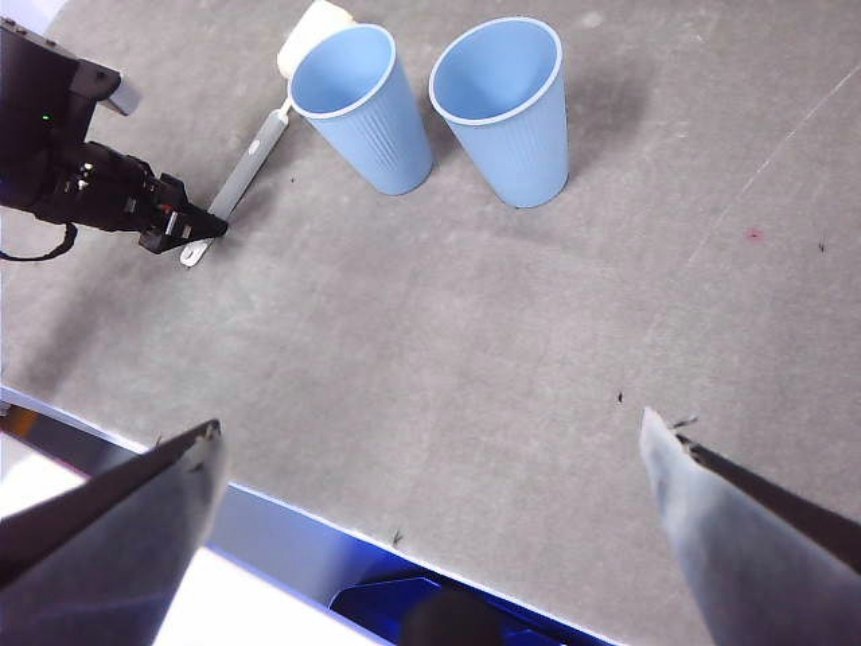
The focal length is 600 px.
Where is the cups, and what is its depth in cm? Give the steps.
Pixel: (361, 109)
Endpoints: (317, 130), (414, 96)
Size in pixels = sqrt((414 - 317)**2 + (130 - 96)**2) = 103 px
Actual size ~ 7.3 cm
Depth = focal length * actual size / size in pixels = 600 * 7.3 / 103 = 42.5 cm
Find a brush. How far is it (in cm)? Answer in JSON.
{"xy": [249, 167], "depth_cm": 56.3}
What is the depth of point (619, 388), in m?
0.368
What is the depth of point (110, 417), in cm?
50.5
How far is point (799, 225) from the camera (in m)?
0.369
